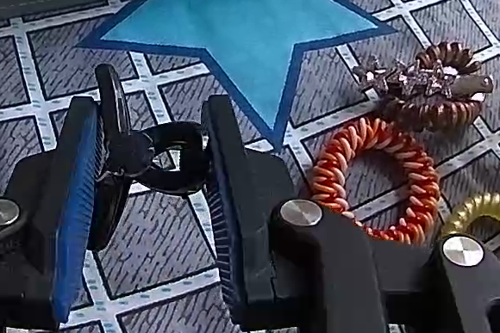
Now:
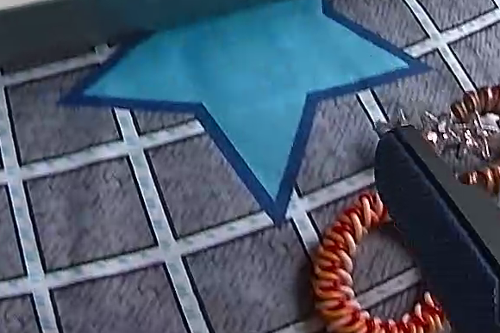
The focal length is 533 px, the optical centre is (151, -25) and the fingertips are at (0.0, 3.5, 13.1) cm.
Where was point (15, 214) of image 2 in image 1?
[44, 142]
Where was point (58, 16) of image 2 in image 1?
out of view
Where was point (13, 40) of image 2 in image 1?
out of view
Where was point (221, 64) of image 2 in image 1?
[219, 18]
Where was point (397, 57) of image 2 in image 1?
[368, 20]
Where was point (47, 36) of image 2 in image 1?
out of view
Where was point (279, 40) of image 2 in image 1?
[268, 1]
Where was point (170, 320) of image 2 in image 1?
[190, 233]
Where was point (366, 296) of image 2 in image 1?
[357, 212]
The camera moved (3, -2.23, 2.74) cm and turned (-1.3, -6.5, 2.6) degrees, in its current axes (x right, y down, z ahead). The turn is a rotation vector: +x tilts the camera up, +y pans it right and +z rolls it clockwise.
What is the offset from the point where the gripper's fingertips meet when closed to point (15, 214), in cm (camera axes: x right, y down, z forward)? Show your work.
In image 1: (44, 142)
Lens distortion: too large to triangulate
Depth ≈ 16.2 cm
Right of the camera ≈ -4.5 cm
Down from the camera ≈ 8.0 cm
From the fingertips = (right, down, depth) − fingertips = (-4.5, 8.0, 16.2) − (0.0, 3.5, 13.1) = (-4.5, 4.5, 3.1) cm
Would closing now pinch that exact spot? no
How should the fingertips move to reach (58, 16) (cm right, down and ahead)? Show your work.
In image 1: out of view, so can't triangulate
Depth ≈ 18.4 cm
Right of the camera = (x − centre x) × depth ÷ focal length = (58 − 151) × 18.4 ÷ 533 = -3.2 cm
Down from the camera = (y − centre y) × depth ÷ focal length = (16 − (-25)) × 18.4 ÷ 533 = 1.4 cm
From the fingertips = (right, down, depth) − fingertips = (-3.2, 1.4, 18.4) − (0.0, 3.5, 13.1) = (-3.2, -2.1, 5.3) cm
Would closing now pinch that exact spot? no
